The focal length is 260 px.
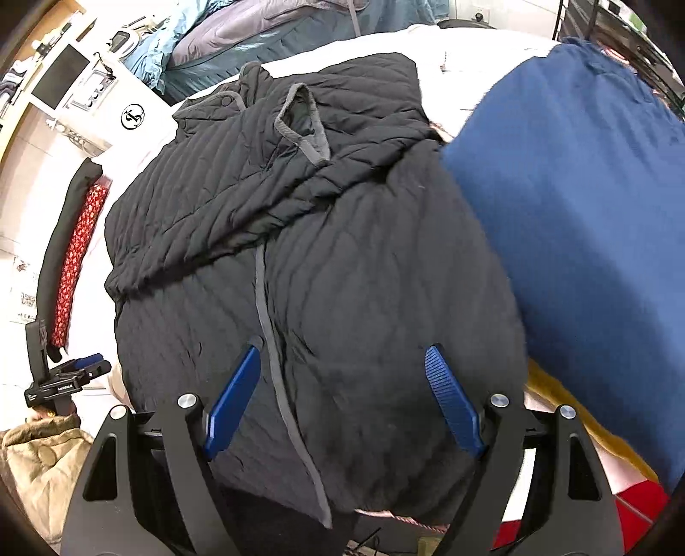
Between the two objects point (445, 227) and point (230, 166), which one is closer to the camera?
point (445, 227)

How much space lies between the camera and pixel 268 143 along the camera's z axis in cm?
22.1

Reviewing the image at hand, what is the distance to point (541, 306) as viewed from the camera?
0.321ft

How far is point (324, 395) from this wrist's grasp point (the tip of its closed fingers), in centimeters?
7.6

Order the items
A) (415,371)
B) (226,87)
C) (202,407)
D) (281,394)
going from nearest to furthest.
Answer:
(202,407), (415,371), (281,394), (226,87)

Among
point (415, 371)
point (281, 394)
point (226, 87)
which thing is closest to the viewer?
point (415, 371)

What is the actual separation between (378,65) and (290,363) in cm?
31.3

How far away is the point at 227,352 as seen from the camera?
227 mm

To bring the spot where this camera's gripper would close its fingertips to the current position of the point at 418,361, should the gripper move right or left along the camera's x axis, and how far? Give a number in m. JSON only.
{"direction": "right", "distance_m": 0.041}

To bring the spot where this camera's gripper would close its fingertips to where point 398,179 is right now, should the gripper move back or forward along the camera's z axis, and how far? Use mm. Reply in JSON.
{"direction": "forward", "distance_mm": 37}

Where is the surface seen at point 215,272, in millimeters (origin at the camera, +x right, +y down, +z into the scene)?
(-128, -10, 249)

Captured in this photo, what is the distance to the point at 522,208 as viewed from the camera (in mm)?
101

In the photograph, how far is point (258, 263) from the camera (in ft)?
0.773

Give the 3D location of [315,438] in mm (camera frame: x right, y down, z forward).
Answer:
(-19, 124, 181)

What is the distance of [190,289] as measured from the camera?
0.255 meters

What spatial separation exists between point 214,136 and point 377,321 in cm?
27.7

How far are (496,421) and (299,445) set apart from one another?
175 mm

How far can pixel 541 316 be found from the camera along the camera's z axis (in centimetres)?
9.9

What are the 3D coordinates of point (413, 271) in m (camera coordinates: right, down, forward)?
(0.041, -0.006, 0.143)

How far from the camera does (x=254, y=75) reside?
28.3 centimetres

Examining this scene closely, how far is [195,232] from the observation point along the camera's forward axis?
0.808 ft

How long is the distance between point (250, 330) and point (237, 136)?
20.5cm

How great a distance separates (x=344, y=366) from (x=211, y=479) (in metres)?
0.117

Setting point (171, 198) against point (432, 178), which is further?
point (171, 198)

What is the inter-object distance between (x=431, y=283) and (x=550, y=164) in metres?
0.092

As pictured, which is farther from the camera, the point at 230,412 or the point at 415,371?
the point at 415,371

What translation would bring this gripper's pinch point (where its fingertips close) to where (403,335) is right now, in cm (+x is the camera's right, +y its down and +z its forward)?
(3.4, -0.7, 1.0)
